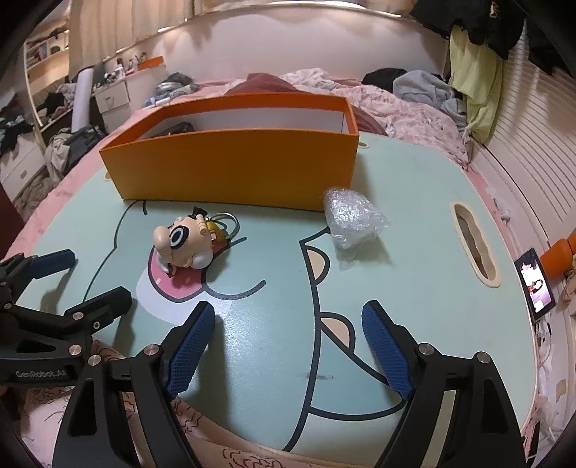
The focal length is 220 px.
Q1. Find the distance between the counter at (414, 259) and the orange box at (234, 169). (in cm)
A1. 14.7

Q2. Depth to the counter at (414, 259), please. (in cm)
A2. 14.4

Q3. Between pixel (339, 145) and the figurine keychain at (185, 245), how far is it, in cm?
A3. 11.1

Q4. Checking: how far is pixel (405, 227) from pixel (98, 253), in cm?
A4. 27.6

Q5. Is the figurine keychain at (185, 245) nearer the camera than pixel (216, 376), or is it the reverse?
A5. pixel (216, 376)

